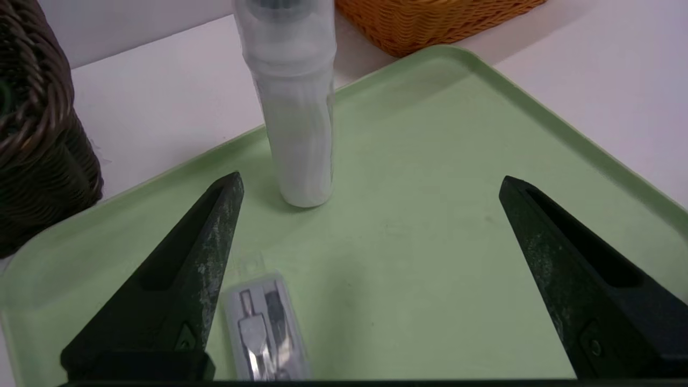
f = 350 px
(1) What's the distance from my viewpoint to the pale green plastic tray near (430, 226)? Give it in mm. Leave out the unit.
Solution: 231
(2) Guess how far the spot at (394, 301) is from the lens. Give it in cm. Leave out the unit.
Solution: 20.5
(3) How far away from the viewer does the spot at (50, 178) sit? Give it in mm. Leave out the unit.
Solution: 182
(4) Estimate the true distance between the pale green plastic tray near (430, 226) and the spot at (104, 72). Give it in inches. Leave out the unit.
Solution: 12.2
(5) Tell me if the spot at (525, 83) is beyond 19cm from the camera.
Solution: yes
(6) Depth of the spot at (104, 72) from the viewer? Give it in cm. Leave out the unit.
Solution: 30.5
